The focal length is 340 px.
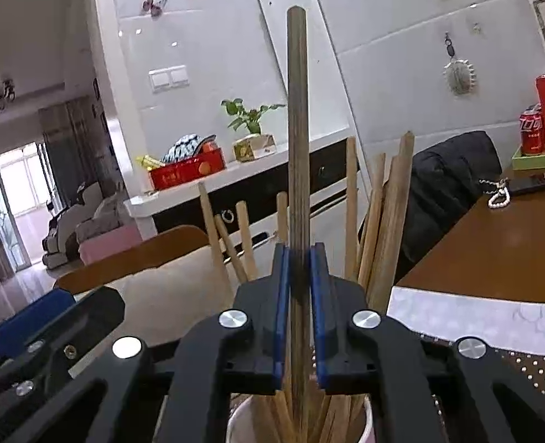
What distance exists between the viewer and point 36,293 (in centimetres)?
368.1

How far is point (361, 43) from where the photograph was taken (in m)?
1.18

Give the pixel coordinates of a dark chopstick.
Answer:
(299, 135)

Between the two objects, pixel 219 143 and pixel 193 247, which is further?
pixel 219 143

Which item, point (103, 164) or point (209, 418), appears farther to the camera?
point (103, 164)

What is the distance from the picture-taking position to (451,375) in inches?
2.67

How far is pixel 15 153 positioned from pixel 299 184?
6.25 meters

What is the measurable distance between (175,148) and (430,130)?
3.010 feet

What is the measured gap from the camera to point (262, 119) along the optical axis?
1.45m

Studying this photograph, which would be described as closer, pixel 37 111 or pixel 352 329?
pixel 352 329

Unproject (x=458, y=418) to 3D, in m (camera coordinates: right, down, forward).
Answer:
(0.039, 0.046, 0.059)

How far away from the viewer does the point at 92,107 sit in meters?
4.76

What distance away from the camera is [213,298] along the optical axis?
2.766ft

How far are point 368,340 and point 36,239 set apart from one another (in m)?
6.21

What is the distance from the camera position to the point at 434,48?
96.1 centimetres

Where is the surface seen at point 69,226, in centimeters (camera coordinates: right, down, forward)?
(-291.3, 17.6, 430.8)

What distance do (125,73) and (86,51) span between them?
10.316ft

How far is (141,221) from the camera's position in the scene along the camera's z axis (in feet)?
3.48
